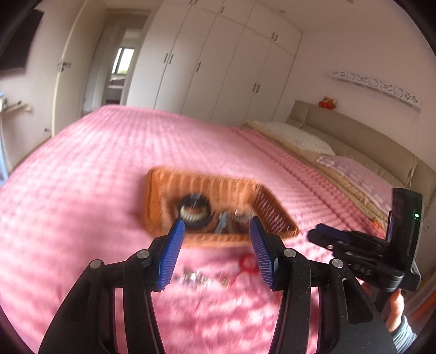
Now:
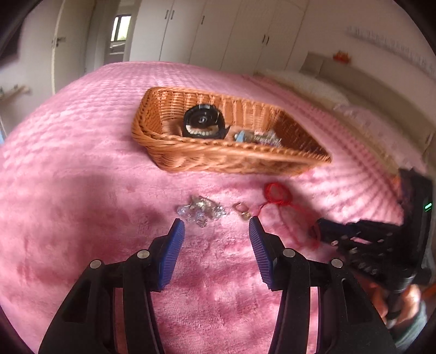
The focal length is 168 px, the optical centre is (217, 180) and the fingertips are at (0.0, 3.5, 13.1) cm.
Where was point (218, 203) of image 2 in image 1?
[205, 273]
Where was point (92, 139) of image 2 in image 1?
[103, 211]
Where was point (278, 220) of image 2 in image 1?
[248, 285]
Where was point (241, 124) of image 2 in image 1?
[225, 199]
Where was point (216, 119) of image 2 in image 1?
[204, 204]
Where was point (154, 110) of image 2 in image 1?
[155, 194]
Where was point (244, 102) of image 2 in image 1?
[229, 181]
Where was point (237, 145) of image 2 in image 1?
[219, 238]
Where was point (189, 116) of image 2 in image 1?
[183, 199]
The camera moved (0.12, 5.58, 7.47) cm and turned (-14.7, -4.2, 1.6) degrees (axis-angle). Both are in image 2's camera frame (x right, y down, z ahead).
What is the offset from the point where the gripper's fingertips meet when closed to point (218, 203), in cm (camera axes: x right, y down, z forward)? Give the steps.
In image 1: (205, 273)
Lens distortion: too large to triangulate
Depth by eye ~ 17.9 cm
Right of the camera = (x - centre x) * depth / focal length = (218 - 217) * 17.9 / 168 = 0.1 cm
Down from the camera = (y - centre y) * depth / focal length = (203 - 180) * 17.9 / 168 = 2.5 cm
From the fingertips = (right, down, depth) - fingertips = (0.1, 2.5, 17.9) - (0.0, 3.5, 13.1) = (0.1, -1.0, 4.8) cm
Would the fingertips close on that exact spot? no
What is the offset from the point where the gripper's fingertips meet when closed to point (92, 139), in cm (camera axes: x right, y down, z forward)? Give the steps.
In image 1: (103, 211)
Lens distortion: too large to triangulate
Depth by eye ~ 19.5 cm
Right of the camera ~ -18.8 cm
Down from the camera ~ -6.2 cm
From the fingertips = (right, down, depth) - fingertips = (-18.8, -6.2, 19.5) - (0.0, 3.5, 13.1) = (-18.8, -9.7, 6.4) cm
Would the fingertips close on that exact spot? no
